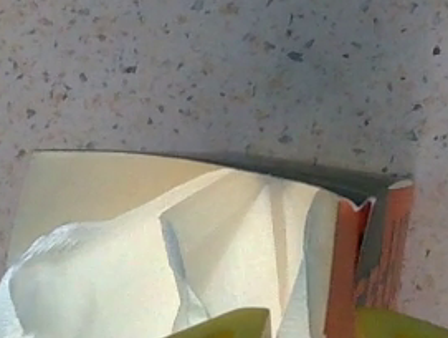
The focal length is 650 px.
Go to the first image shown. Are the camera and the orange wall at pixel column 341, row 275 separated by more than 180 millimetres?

no

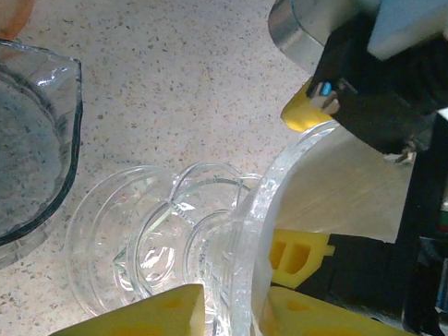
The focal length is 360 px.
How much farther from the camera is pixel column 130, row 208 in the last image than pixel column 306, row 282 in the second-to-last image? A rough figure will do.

159 millimetres

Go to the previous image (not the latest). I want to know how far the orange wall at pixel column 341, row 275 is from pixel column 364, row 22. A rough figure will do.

125 millimetres

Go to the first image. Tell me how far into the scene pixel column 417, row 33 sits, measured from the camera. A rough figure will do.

191 millimetres

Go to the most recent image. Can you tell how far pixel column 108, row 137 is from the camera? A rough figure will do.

248 millimetres

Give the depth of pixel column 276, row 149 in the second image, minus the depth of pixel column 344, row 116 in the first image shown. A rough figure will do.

146 millimetres

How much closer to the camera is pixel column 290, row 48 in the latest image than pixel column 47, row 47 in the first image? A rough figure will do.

161 millimetres

